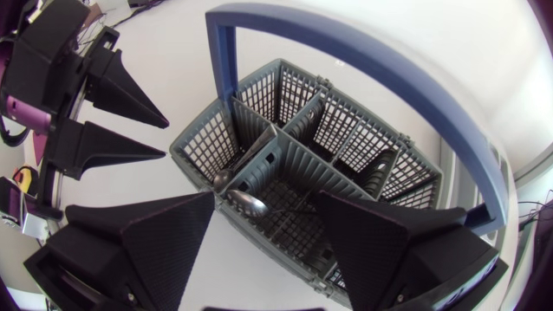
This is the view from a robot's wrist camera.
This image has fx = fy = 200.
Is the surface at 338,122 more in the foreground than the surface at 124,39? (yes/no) yes
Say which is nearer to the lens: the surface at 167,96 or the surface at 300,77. surface at 300,77
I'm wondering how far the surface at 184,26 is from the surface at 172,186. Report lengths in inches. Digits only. 18.9
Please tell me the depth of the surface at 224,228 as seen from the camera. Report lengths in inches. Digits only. 9.2
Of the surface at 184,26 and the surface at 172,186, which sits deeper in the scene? surface at 184,26
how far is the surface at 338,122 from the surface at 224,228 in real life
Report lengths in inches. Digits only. 7.5
